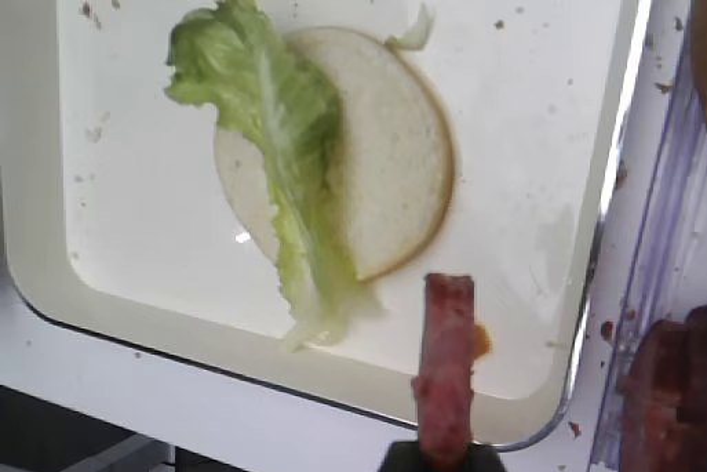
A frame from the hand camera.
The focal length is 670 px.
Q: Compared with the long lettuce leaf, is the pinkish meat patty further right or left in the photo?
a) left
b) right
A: b) right
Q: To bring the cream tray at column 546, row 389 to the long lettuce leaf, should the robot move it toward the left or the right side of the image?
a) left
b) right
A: a) left
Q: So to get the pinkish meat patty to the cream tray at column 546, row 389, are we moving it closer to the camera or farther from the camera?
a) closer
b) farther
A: b) farther
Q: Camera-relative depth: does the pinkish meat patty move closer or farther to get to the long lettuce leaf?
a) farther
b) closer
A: a) farther
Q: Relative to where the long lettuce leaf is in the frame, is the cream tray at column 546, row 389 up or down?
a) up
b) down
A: b) down
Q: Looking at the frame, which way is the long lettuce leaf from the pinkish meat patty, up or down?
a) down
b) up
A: b) up
